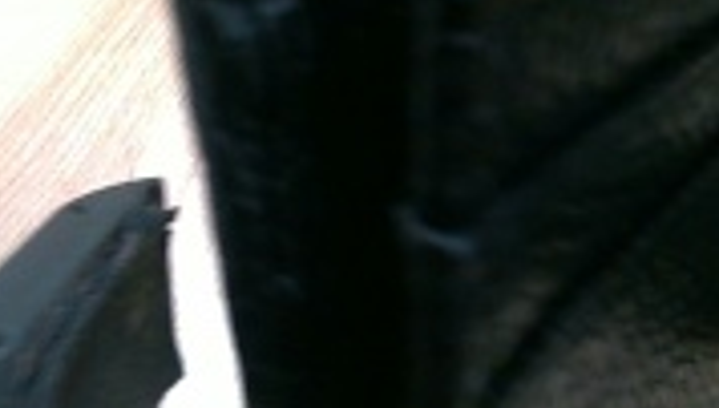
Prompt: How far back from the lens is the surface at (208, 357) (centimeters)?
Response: Somewhere near 19.1 centimeters.

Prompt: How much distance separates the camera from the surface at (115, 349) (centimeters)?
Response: I'd say 8.1 centimeters.

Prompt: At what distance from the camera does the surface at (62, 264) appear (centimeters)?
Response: Depth: 8.0 centimeters.

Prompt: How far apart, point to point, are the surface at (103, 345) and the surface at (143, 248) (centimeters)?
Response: My estimate is 1.3 centimeters.

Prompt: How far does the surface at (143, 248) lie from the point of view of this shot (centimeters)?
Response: 8.7 centimeters.

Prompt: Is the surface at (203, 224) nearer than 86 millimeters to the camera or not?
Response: No.

